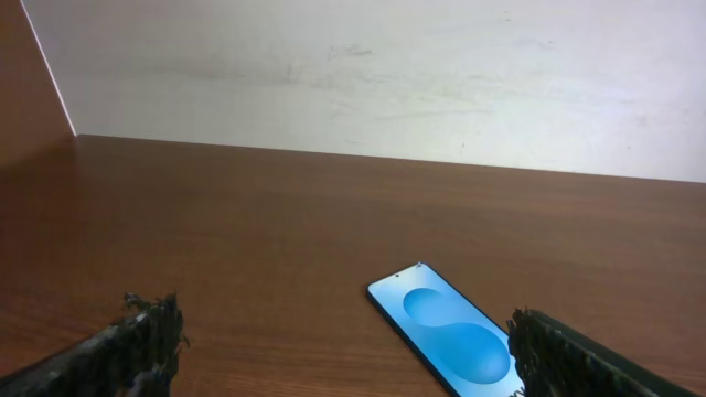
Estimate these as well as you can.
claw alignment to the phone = Right 3 in and down 6 in.
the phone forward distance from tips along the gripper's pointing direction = 6 in.
